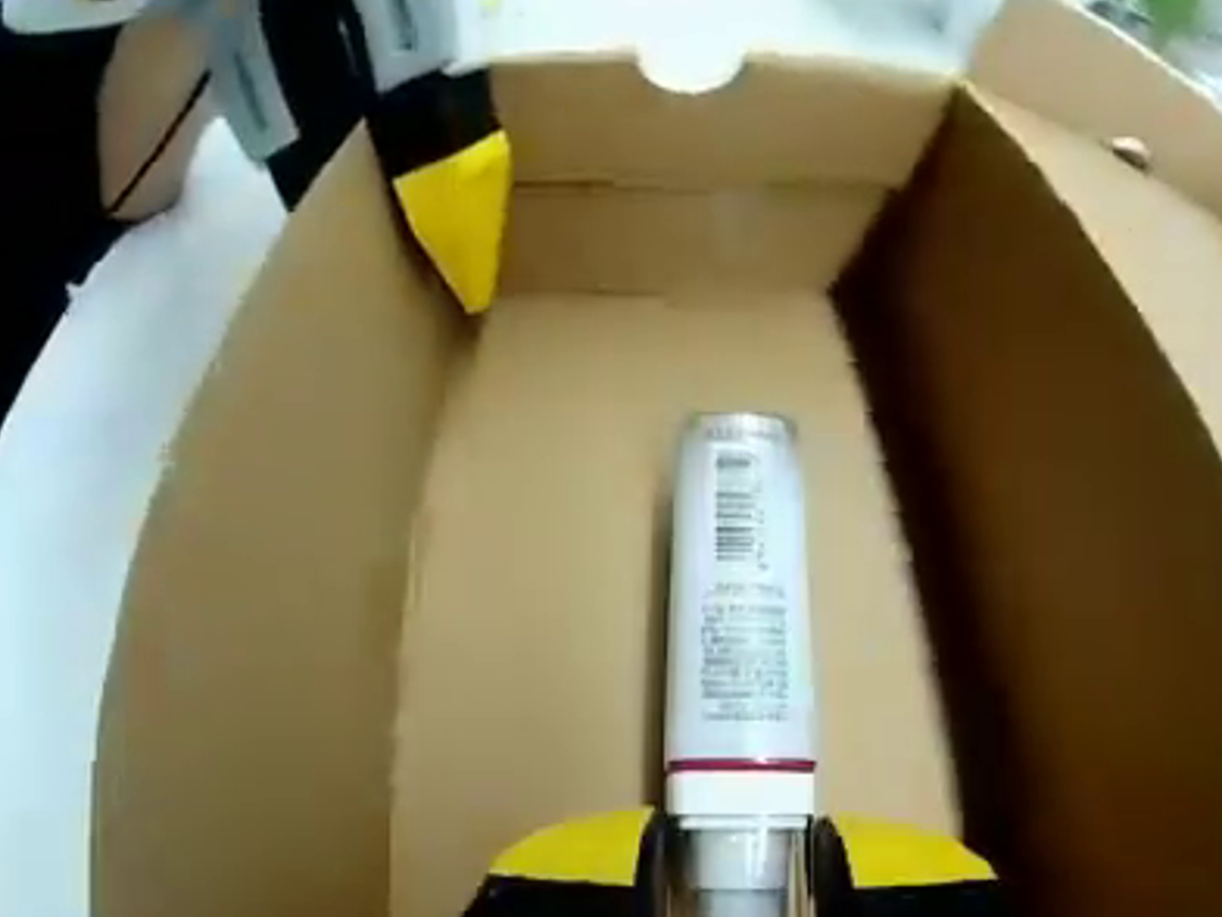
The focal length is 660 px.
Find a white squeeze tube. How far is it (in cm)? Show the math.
Pixel: (737, 675)
Opposite edges: (668, 683), (812, 683)
Size in pixels = 812 - 668 = 144 px
True size ≈ 2.8 cm
Depth = focal length × true size / size in pixels = 660 × 2.8 / 144 = 12.8 cm
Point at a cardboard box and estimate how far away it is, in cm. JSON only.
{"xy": [1186, 628], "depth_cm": 9.3}
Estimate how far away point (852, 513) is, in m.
0.181
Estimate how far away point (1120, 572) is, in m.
0.111
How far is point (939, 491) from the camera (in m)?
0.178
